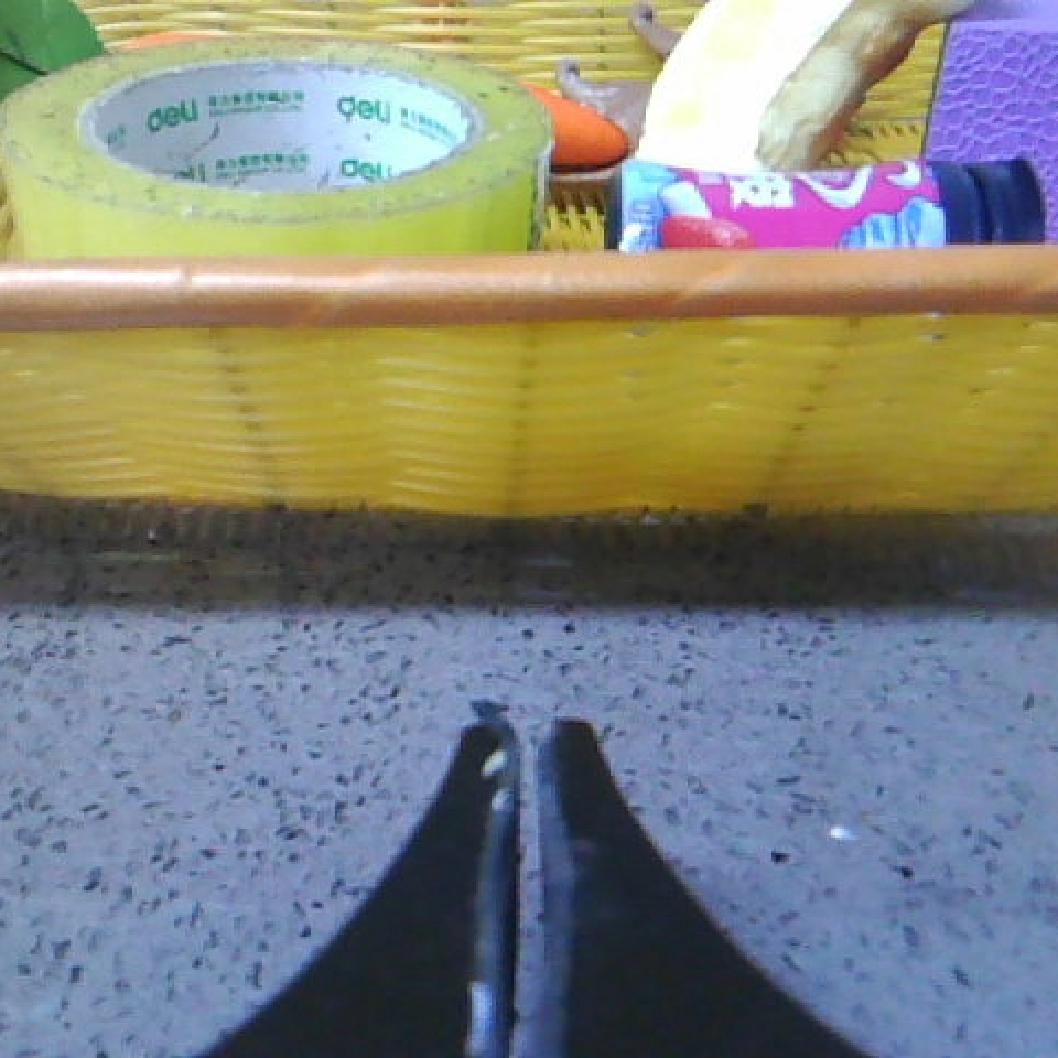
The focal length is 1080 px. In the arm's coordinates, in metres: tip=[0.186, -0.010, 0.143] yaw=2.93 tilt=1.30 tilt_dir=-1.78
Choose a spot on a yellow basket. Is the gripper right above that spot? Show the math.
Yellow basket: at (510, 411)
Spot straight below the gripper: (523, 995)
Gap right in the image ≈ 0.000 m
Gap up in the image ≈ 0.067 m
Image right, in the arm's axes = (cos(yaw), sin(yaw)) = (cos(2.93), sin(2.93)) = (-0.978, 0.210)
Image up, in the arm's axes = (-sin(yaw), cos(yaw)) = (-0.210, -0.978)
Move = gap right × image right + gap up × image up = 0.000 × (-0.978, 0.210) + 0.067 × (-0.210, -0.978) = (-0.014, -0.066) m
Goal = tip + move = (0.186, -0.010) + (-0.014, -0.066) = (0.172, -0.076) m
Distance to move = √((-0.014)² + (-0.066)²) = 0.067 m
Lined up (within 0.02 m)? 0.067 ≥ 0.02, so no
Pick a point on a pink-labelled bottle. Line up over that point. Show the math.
Pink-labelled bottle: at (810, 203)
Spot straight below the gripper: (523, 995)
Gap right in the image ≈ 0.058 m
Gap up in the image ≈ 0.126 m
Image right, in the arm's axes = (cos(yaw), sin(yaw)) = (cos(2.93), sin(2.93)) = (-0.978, 0.210)
Image up, in the arm's axes = (-sin(yaw), cos(yaw)) = (-0.210, -0.978)
Move = gap right × image right + gap up × image up = 0.058 × (-0.978, 0.210) + 0.126 × (-0.210, -0.978) = (-0.083, -0.111) m
Goal = tip + move = (0.186, -0.010) + (-0.083, -0.111) = (0.103, -0.121) m
Distance to move = √((-0.083)² + (-0.111)²) = 0.139 m
Already lined up (within 0.02 m)? 0.139 ≥ 0.02, so no
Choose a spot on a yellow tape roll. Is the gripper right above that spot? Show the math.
Yellow tape roll: at (281, 150)
Spot straight below the gripper: (523, 995)
Gap right in the image ≈ -0.056 m
Gap up in the image ≈ 0.194 m
Image right, in the arm's axes = (cos(yaw), sin(yaw)) = (cos(2.93), sin(2.93)) = (-0.978, 0.210)
Image up, in the arm's axes = (-sin(yaw), cos(yaw)) = (-0.210, -0.978)
Move = gap right × image right + gap up × image up = -0.056 × (-0.978, 0.210) + 0.194 × (-0.210, -0.978) = (0.014, -0.201) m
Goal = tip + move = (0.186, -0.010) + (0.014, -0.201) = (0.200, -0.211) m
Distance to move = √(0.014² + (-0.201)²) = 0.201 m
Lined up (within 0.02 m)? 0.201 ≥ 0.02, so no
